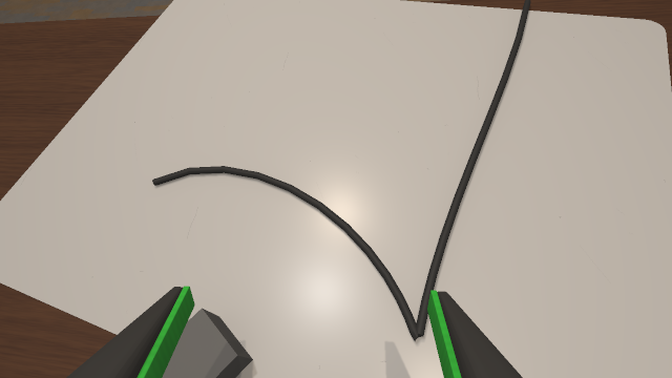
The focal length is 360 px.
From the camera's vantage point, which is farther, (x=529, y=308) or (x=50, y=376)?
(x=50, y=376)

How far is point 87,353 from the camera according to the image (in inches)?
9.76

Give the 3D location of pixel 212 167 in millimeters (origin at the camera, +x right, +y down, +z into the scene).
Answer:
(-104, -18, 306)

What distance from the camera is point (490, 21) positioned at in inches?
14.03

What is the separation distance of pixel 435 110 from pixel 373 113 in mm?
53

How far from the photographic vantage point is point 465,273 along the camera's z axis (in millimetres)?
238

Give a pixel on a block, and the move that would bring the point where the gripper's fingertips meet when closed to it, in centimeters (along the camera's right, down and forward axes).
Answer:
(207, 350), offset (-6.7, 6.0, 9.8)

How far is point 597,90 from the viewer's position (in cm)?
29.7

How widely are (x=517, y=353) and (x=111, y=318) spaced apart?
0.884 ft

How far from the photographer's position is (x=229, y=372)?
21.3 cm

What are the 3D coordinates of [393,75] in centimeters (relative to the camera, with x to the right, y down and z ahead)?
(5.4, -10.7, 33.8)

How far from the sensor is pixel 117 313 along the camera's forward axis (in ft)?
0.85

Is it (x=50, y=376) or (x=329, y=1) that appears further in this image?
(x=329, y=1)

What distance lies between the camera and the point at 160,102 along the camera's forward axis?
365 millimetres

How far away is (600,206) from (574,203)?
16 mm

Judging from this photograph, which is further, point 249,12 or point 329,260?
point 249,12

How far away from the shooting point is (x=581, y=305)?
220 mm

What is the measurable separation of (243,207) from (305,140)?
0.257ft
